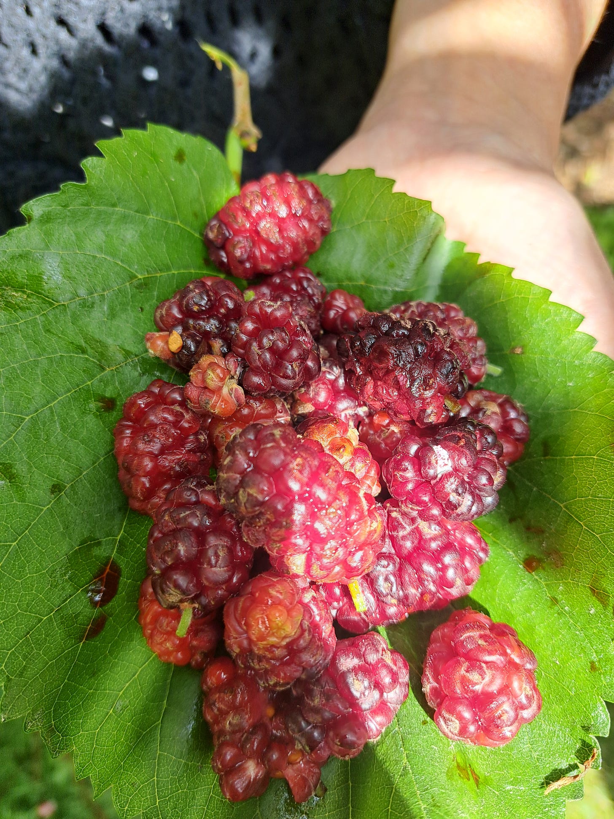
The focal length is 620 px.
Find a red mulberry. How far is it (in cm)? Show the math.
Position in the image: (300, 504)
Opposite edges: (230, 441), (369, 568)
Apparent size = √((369 - 230)² + (568 - 441)²) = 188 px
Real size ≈ 2.5 cm
Distance = focal length · real size / apparent size = 620 · 2.5 / 188 = 8.2 cm
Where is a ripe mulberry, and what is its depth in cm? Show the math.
Position in the image: (412, 571)
Opposite edges: (335, 617), (477, 531)
Apparent size = √((477 - 335)² + (617 - 531)²) = 166 px
Real size ≈ 2.5 cm
Distance = focal length · real size / apparent size = 620 · 2.5 / 166 = 9.3 cm
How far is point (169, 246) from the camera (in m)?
0.111
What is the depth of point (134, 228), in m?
0.107
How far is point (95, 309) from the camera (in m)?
0.102
